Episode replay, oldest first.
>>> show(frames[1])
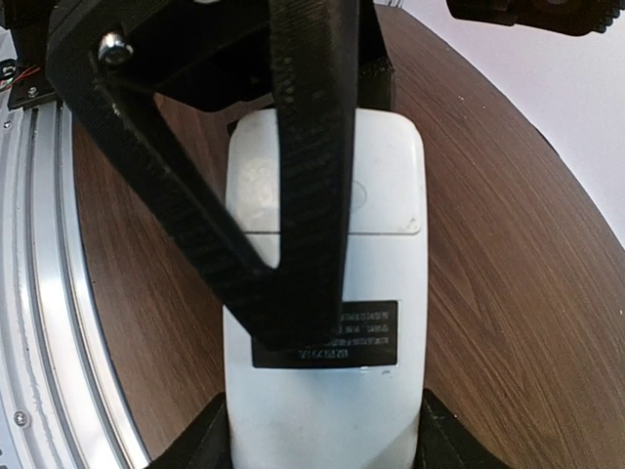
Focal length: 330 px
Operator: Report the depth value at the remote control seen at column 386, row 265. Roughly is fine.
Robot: 8 centimeters.
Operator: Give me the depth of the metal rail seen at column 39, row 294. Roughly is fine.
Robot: 17 centimeters.
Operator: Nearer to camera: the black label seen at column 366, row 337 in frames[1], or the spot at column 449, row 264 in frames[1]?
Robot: The black label seen at column 366, row 337 in frames[1].
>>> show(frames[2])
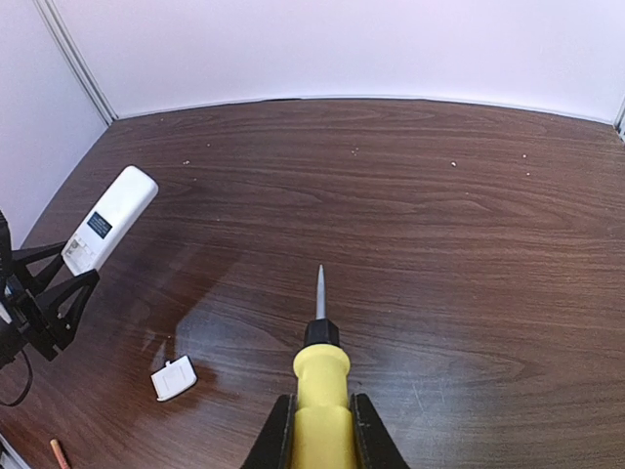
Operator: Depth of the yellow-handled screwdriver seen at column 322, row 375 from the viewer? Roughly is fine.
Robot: 9 centimeters.
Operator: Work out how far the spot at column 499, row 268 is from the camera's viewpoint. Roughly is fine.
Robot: 31 centimeters.
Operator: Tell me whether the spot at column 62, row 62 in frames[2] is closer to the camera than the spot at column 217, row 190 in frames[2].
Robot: No.
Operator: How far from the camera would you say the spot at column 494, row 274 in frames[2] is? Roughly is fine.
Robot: 31 centimeters.
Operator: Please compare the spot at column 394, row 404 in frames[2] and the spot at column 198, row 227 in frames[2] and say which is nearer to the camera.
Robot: The spot at column 394, row 404 in frames[2].
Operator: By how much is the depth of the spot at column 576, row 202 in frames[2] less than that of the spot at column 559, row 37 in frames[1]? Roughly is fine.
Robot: 9 centimeters.
